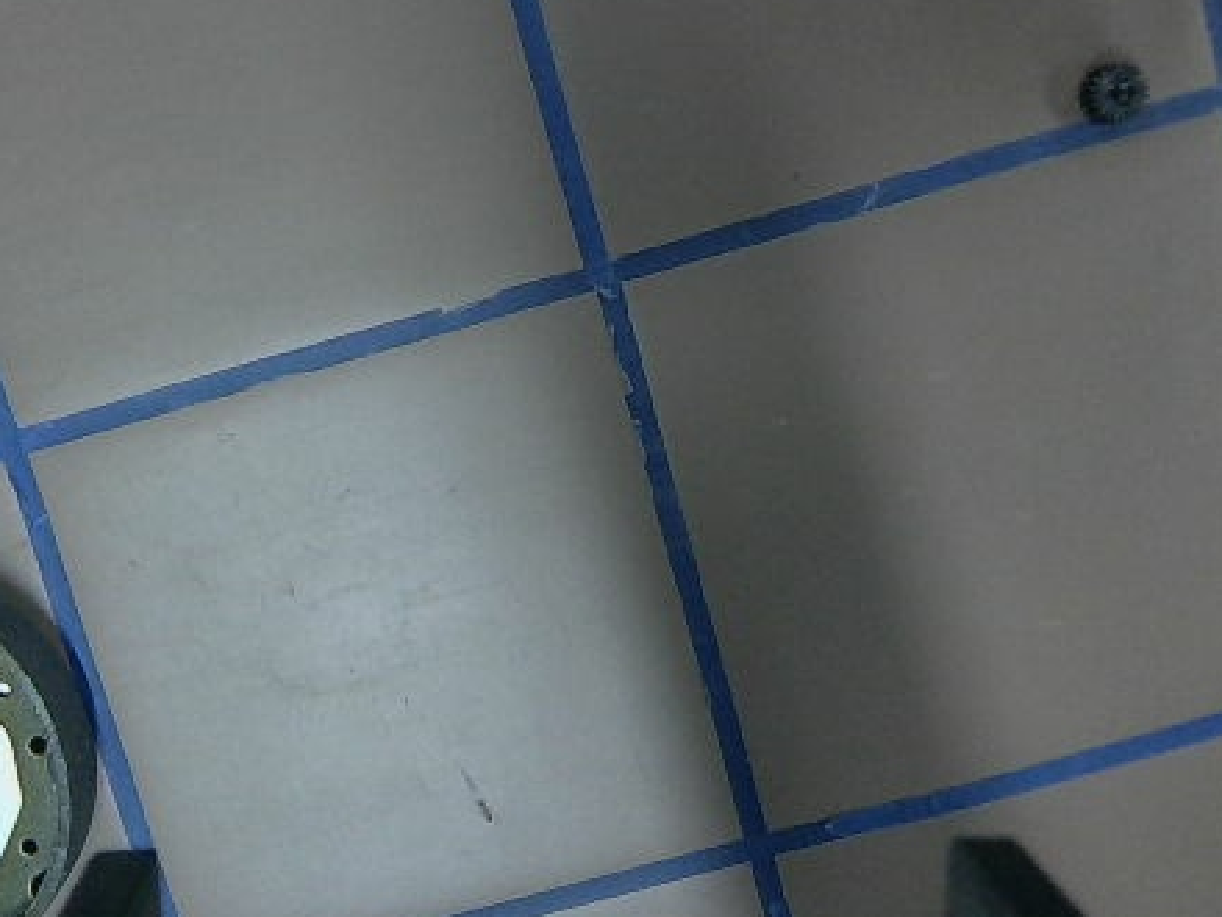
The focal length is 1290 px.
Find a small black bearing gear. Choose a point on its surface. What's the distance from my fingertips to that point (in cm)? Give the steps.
Where the fingertips would meet: pixel (546, 870), depth ≈ 16.0 cm
Small black bearing gear: pixel (1115, 90), depth ≈ 47.3 cm
Forward = object depth − fingertip depth = 47.3 − 16.0 = 31.3 cm
Right of the fingertips ≈ 23.4 cm
Down from the fingertips ≈ -17.4 cm
Distance = √(forward² + right² + down²) = √(31.3² + 23.4² + (-17.4)²) = 42.8 cm
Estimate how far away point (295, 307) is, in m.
0.49
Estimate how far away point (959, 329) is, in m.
0.49
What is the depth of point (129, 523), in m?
0.51
